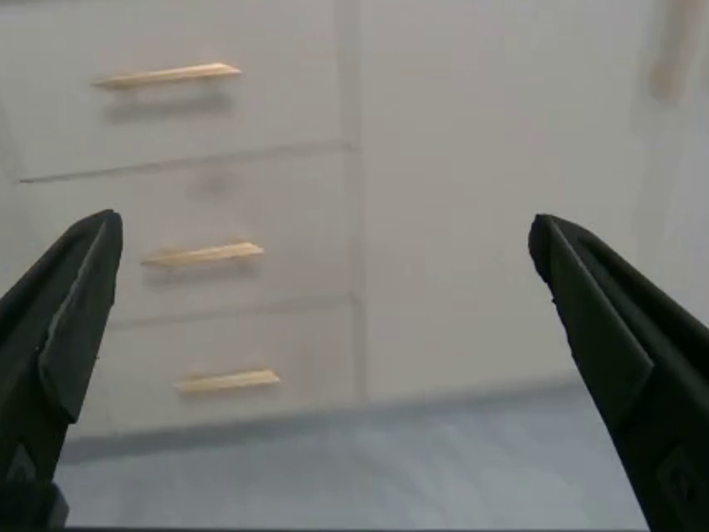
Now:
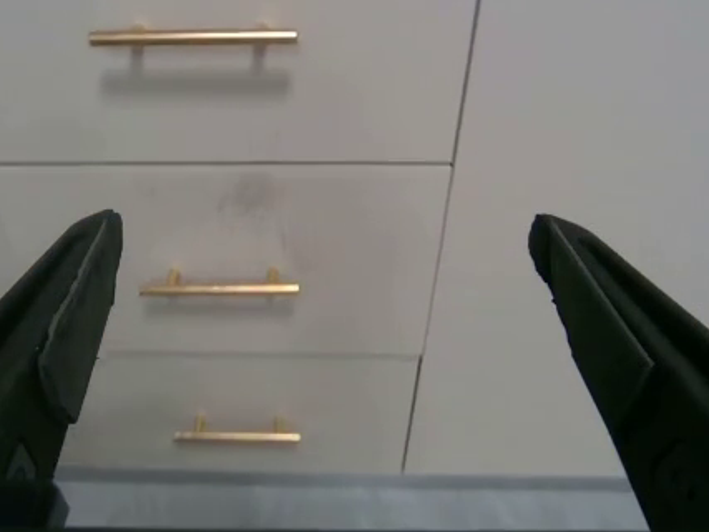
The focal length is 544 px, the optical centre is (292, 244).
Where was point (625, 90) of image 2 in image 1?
[451, 80]
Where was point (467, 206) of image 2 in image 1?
[365, 172]
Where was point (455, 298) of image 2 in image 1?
[372, 243]
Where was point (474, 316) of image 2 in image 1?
[388, 256]
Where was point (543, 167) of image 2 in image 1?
[411, 138]
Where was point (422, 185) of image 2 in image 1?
[332, 160]
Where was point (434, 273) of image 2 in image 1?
[352, 225]
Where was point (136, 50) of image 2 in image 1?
[127, 89]
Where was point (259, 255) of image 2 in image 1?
[226, 226]
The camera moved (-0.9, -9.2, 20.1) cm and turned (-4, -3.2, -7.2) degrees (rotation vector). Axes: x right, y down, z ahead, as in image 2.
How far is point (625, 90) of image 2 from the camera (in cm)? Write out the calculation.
Match in image 1: (451, 80)
Lens distortion: small
Corrected for the turn = (451, 80) rotated by (4, 3.2, 7.2) degrees = (511, 58)
Shift in x = 511 − 625 = -114 px
Pixels from centre = 511 − 292 = 219 px
Depth = (focal length × move right − pixels from centre × move ahead) / shift = (544 × (-0.9) − 219 × 20.1) / (-114) = (-489.6 − 4401.9) / (-114) = -4891.5 / (-114) = 42.9 cm
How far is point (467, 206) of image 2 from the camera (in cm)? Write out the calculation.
Match in image 1: (365, 172)
Lens distortion: small
Corrected for the turn = (365, 172) rotated by (4, 3.2, 7.2) degrees = (408, 144)
Shift in y = 144 − 206 = -62 px
Pixels from centre = 144 − 244 = -100 px
Depth = (focal length × move down − pixels from centre × move ahead) / shift = (544 × (-9.2) − (-100) × 20.1) / (-62) = (-5004.8 − (-2010)) / (-62) = -2994.8 / (-62) = 48.3 cm
